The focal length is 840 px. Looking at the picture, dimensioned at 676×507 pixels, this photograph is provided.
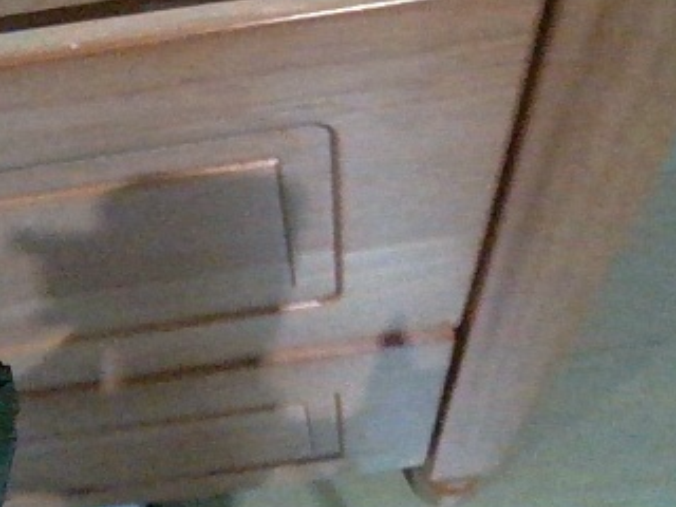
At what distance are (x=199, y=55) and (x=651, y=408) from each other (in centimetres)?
45.5

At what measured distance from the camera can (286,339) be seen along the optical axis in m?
0.258

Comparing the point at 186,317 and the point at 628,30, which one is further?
the point at 186,317

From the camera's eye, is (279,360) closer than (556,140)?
No

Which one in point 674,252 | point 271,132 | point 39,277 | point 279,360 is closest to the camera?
point 271,132

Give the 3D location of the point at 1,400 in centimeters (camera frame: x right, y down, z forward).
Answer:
(-3.8, 1.7, 9.4)

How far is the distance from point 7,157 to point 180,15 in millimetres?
50

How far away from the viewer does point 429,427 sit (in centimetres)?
35.4

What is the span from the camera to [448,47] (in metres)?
0.161

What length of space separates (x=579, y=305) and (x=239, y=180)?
13.4 centimetres

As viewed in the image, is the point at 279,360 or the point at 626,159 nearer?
the point at 626,159

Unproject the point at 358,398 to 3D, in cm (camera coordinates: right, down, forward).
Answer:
(0.7, 5.2, 31.0)

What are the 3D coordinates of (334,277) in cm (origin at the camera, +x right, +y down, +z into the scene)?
(-0.1, 0.6, 22.9)

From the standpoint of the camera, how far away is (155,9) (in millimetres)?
144

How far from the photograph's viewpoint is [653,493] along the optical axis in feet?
1.660

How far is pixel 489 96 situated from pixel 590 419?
397 mm

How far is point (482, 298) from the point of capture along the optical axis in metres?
0.251

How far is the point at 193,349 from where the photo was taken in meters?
0.253

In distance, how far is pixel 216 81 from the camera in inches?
6.20

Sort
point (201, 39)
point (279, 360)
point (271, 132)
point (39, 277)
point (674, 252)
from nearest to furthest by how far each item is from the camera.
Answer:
point (201, 39)
point (271, 132)
point (39, 277)
point (279, 360)
point (674, 252)

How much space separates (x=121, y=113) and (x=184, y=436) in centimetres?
18.6

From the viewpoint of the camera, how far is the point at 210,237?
0.202 metres

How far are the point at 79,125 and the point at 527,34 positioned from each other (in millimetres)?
89
